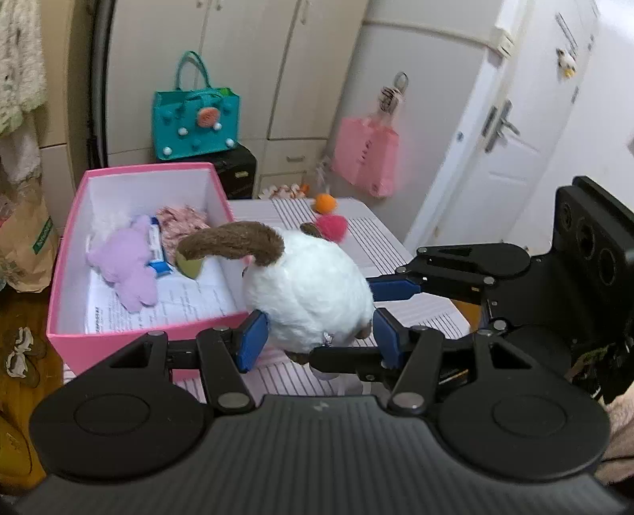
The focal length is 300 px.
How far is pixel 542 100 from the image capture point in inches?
34.91

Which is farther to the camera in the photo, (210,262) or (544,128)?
(544,128)

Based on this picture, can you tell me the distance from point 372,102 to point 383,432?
1329mm

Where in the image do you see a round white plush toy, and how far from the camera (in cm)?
(308,297), 14.5 cm

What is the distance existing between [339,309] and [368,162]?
1.093 metres

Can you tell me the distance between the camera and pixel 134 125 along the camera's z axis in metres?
0.845

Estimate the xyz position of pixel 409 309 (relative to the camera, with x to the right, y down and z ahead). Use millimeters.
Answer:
(148, 85, 457)

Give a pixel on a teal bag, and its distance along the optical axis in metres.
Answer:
(196, 118), 0.810 metres

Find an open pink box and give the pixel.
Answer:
(136, 333)

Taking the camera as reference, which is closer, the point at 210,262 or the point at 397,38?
the point at 210,262

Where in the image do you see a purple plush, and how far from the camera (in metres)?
(124, 273), 0.307 metres

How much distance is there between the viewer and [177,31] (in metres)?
0.701

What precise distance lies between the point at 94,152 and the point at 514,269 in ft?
4.688

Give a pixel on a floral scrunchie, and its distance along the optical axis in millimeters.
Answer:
(180, 225), 404 millimeters

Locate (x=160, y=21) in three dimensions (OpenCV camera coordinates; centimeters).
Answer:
(-51.8, -76.7, 64.0)

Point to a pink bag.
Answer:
(366, 158)

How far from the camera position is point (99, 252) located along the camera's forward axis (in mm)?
304

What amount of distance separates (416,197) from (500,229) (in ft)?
2.634

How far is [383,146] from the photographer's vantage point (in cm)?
105.9

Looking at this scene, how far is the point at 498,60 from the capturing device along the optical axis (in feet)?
2.282

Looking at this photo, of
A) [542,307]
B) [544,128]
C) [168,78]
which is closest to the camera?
[542,307]

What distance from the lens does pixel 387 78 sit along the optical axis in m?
1.054

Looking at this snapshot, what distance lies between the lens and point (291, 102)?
1175mm
